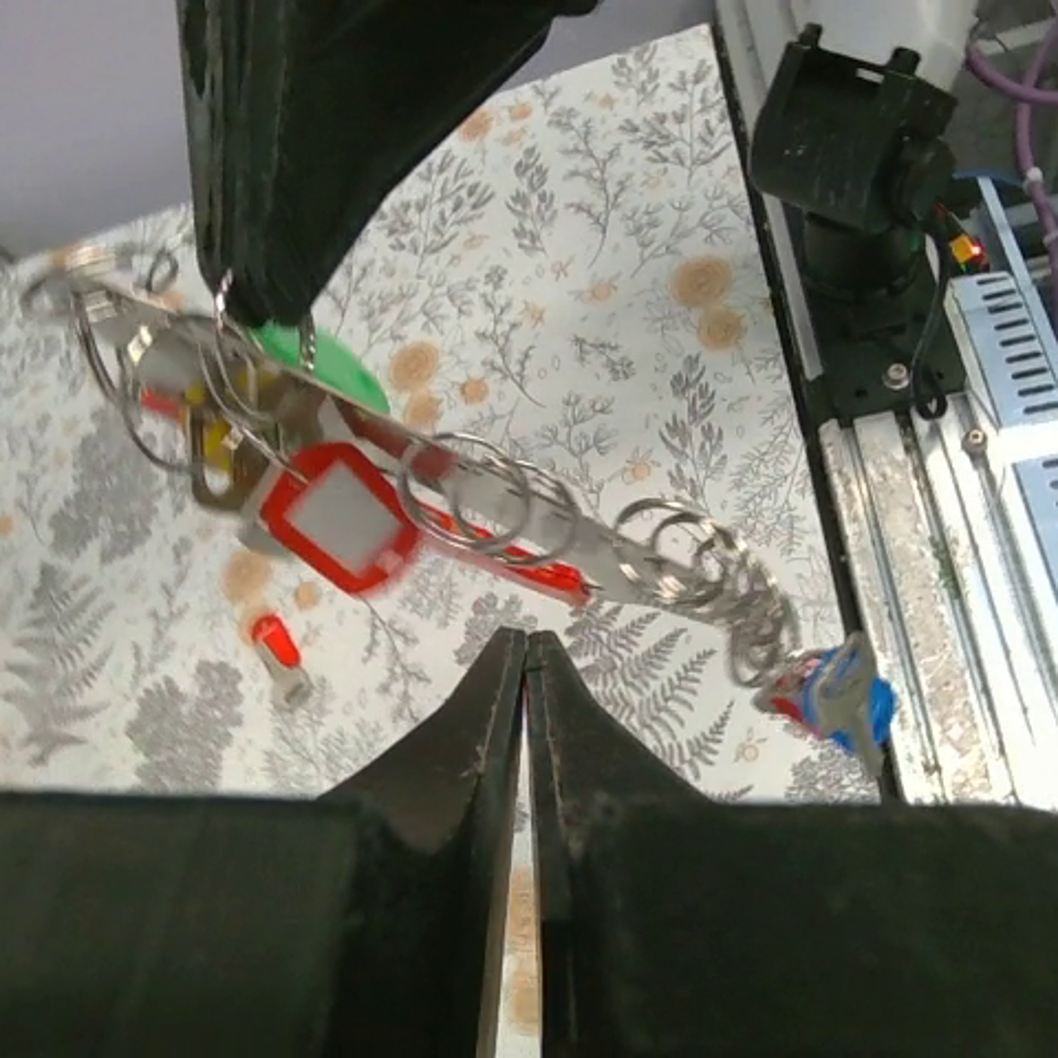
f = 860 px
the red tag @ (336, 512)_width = 2 cm
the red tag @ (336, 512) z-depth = 14 cm
